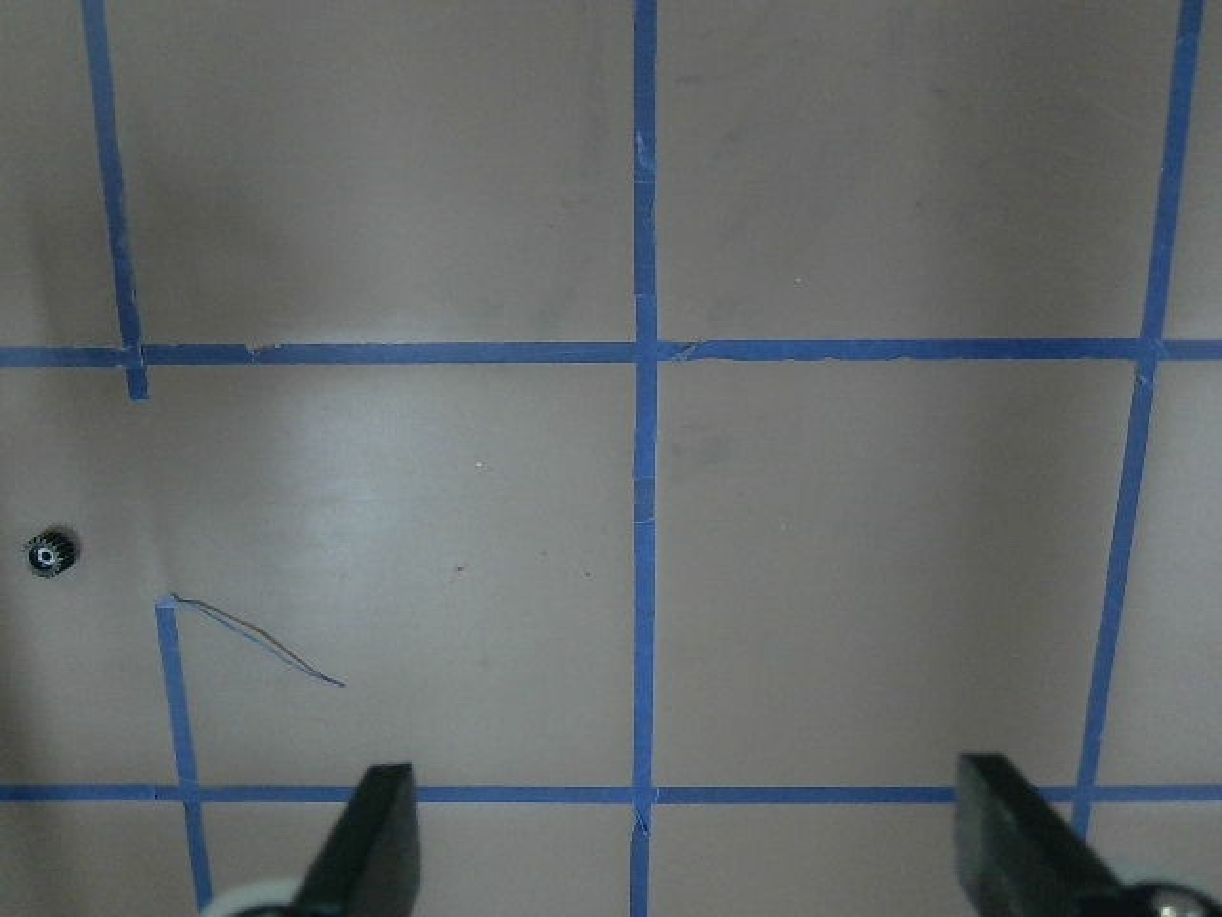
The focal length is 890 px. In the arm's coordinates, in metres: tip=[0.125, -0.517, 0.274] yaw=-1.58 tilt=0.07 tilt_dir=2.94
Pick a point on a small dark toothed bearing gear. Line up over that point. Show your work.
Small dark toothed bearing gear: at (52, 549)
Going straight down, the gripper lands at: (647, 473)
Error right in the image ≈ -0.297 m
Error up in the image ≈ -0.032 m
Image right, in the arm's axes = (cos(yaw), sin(yaw)) = (cos(-1.58), sin(-1.58)) = (-0.009, -1.000)
Image up, in the arm's axes = (-sin(yaw), cos(yaw)) = (1.000, -0.009)
Move = error right × image right + error up × image up = -0.297 × (-0.009, -1.000) + (-0.032) × (1.000, -0.009) = (-0.029, 0.297) m
Goal = tip + move = (0.125, -0.517) + (-0.029, 0.297) = (0.096, -0.220) m
Distance to move = √((-0.029)² + 0.297²) = 0.298 m
Already lined up (within 0.02 m)? 0.298 ≥ 0.02, so no
